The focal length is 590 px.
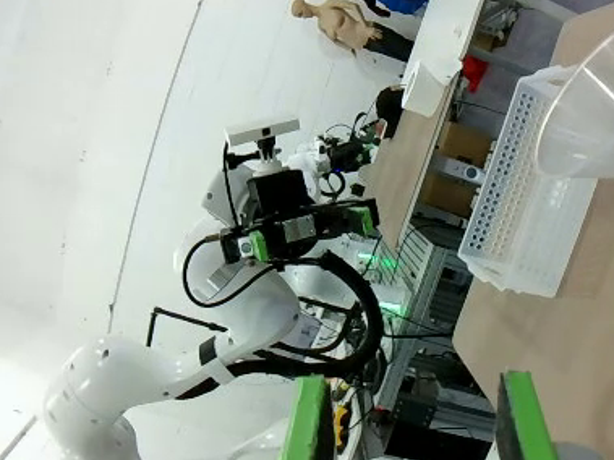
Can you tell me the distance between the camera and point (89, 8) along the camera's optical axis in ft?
13.608

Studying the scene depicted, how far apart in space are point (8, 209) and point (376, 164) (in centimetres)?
319.1

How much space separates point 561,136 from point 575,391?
14.39 inches

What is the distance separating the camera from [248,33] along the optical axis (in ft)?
14.098

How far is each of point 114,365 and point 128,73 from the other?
3.942 meters

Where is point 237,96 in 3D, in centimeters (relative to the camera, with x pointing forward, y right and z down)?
(436.6, -54.1, -100.7)

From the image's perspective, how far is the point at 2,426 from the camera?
119.10 inches

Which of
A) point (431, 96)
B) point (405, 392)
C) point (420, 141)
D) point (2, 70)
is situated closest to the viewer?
point (431, 96)

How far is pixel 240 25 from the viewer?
428.1cm

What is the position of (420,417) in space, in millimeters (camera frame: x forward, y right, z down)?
(1866, 369, 625)

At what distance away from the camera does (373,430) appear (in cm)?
208.3

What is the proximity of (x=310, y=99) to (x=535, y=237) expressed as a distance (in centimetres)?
391.1

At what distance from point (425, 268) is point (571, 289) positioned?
46.97 inches

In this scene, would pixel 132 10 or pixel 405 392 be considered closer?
pixel 405 392

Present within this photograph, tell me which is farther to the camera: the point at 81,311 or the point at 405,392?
the point at 81,311

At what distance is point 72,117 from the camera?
4.260m

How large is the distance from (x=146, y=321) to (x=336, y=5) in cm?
283.8

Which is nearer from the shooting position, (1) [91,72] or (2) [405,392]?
(2) [405,392]

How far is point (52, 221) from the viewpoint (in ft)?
14.282

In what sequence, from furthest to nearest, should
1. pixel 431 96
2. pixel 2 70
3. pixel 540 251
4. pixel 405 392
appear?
pixel 2 70 → pixel 405 392 → pixel 431 96 → pixel 540 251

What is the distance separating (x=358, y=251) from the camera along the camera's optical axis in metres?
2.748

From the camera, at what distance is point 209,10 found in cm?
424.0

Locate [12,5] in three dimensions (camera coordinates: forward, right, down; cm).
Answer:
(408.1, -240.7, -178.0)
